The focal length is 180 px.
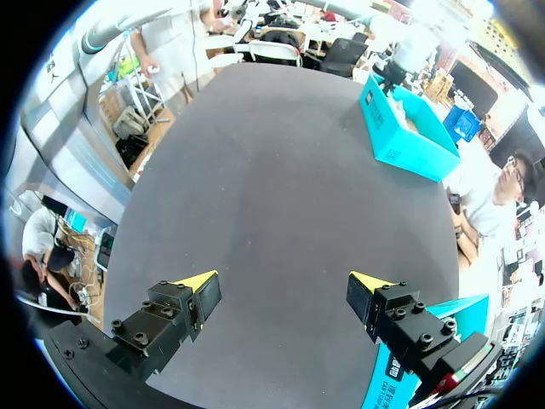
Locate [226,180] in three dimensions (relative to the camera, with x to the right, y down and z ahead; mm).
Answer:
(-128, -66, 384)

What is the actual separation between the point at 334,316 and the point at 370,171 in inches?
14.44

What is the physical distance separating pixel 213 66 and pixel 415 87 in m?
4.152

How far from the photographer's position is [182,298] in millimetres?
66

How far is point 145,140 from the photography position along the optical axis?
4.262 feet

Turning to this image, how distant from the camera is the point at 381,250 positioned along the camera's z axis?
1.143ft

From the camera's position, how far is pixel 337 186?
15.93 inches

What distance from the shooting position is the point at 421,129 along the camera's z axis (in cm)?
54.4

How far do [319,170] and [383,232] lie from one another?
0.692 ft

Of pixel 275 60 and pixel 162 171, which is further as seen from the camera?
pixel 275 60

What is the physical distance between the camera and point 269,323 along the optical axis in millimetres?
273

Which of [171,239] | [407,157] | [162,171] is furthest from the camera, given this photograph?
[407,157]

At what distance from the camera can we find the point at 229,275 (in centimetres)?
30.2

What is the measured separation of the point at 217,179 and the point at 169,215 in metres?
0.138

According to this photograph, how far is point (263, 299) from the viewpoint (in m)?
0.291

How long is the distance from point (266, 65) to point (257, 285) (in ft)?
3.109

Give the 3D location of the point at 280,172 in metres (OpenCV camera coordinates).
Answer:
(-0.008, -0.085, 0.405)

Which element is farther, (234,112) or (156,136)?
(156,136)

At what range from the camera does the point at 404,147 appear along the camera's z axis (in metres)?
0.386

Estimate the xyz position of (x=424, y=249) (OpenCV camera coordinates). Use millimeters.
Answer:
(370, 105, 358)

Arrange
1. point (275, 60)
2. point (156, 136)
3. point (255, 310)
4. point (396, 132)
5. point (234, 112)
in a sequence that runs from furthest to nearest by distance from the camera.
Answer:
point (156, 136)
point (275, 60)
point (234, 112)
point (396, 132)
point (255, 310)

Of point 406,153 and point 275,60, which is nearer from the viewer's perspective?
point 406,153

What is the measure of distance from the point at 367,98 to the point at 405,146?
27.7cm
